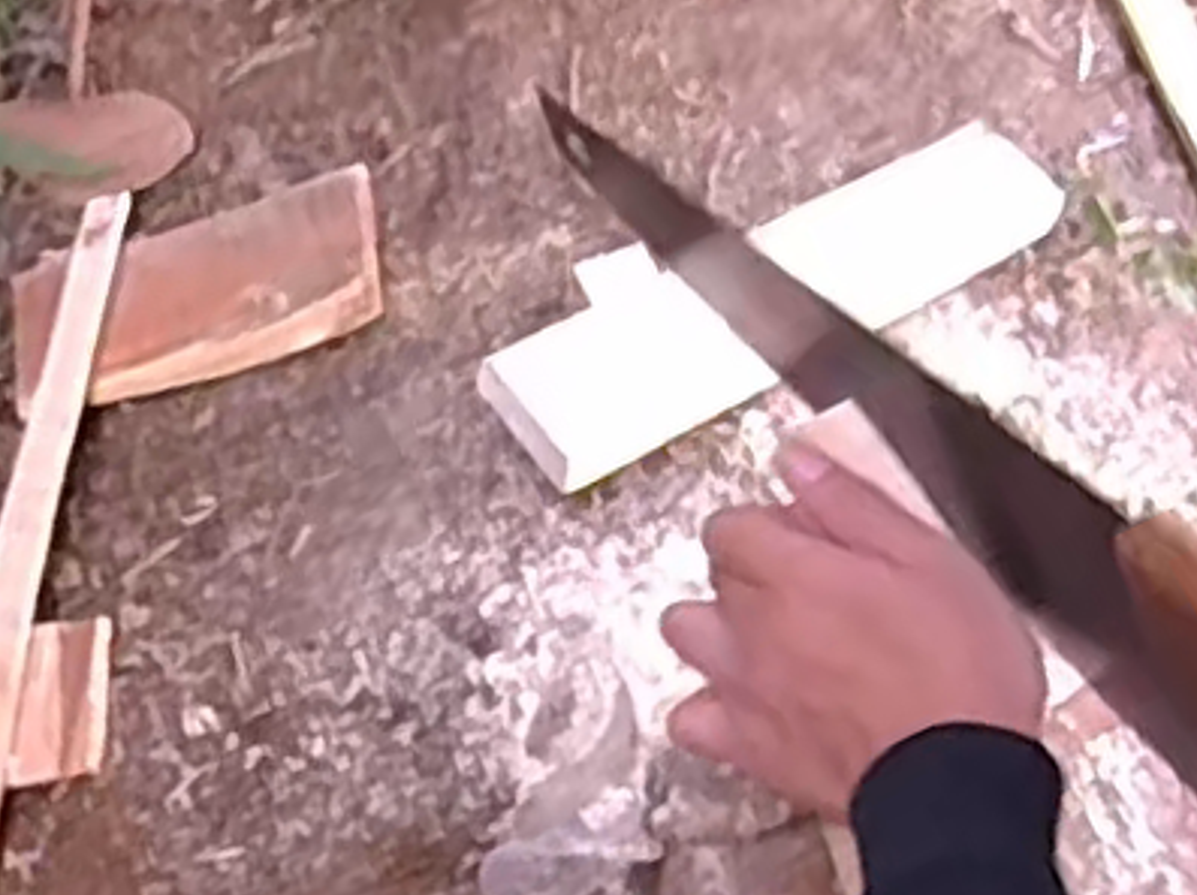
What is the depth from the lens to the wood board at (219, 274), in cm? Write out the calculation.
Edge pixels: (15, 354), (377, 246)
Real size across the view ≈ 18.1 cm
Size in the image = sqrt((377 - 15)^2 + (354 - 246)^2) = 378 px
Focal length ≈ 1710 px
Depth = focal length * real size / size in the image = 1710 * 18.1 / 378 = 81.9 cm
